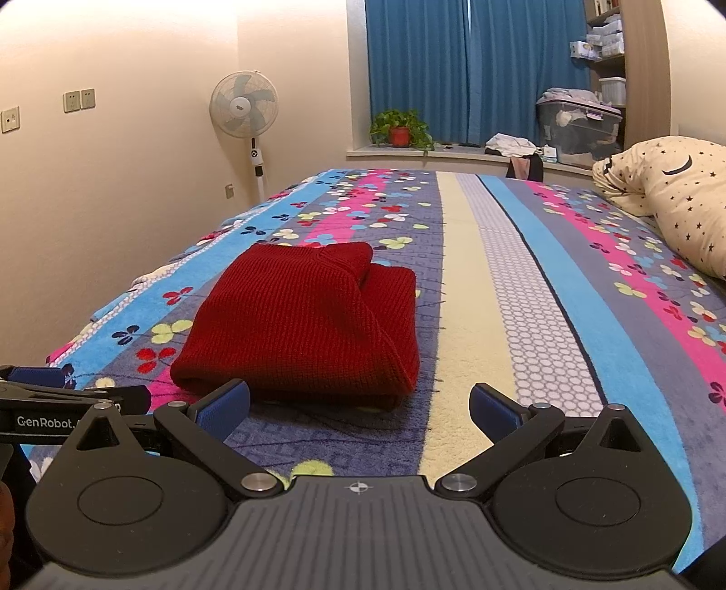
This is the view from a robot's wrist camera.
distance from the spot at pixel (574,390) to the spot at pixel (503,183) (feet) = 4.1
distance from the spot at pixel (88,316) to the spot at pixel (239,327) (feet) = 4.2
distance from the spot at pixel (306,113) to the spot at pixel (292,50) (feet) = 1.5
